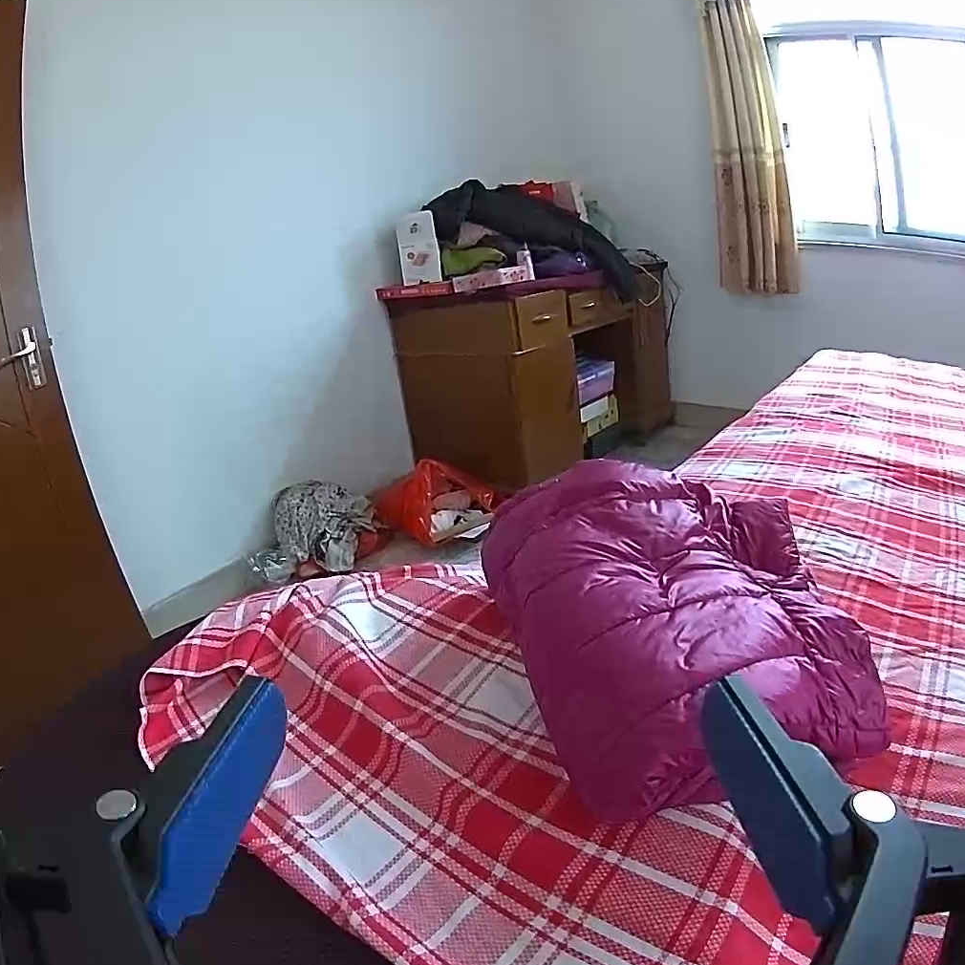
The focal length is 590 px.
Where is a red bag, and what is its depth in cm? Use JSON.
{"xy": [407, 503], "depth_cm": 190.5}
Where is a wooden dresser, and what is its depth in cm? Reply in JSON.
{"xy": [486, 365], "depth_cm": 185.0}
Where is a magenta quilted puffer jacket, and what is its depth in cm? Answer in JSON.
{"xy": [635, 586], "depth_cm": 37.1}
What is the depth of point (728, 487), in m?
0.685
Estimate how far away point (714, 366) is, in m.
2.465
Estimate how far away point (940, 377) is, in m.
1.104
